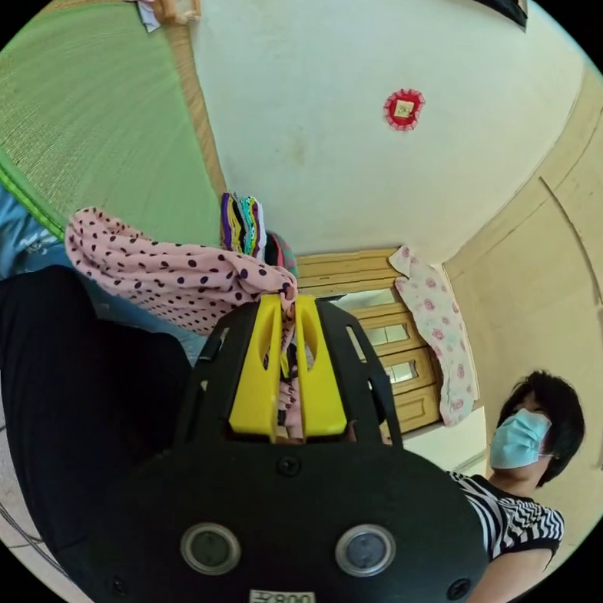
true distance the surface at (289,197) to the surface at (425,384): 2.45 m
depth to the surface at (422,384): 2.18 m
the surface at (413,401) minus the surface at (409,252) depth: -0.58 m
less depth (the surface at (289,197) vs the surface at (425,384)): the surface at (289,197)
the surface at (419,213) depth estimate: 2.15 m
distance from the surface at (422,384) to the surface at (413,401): 0.22 m
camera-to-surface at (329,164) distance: 1.47 m
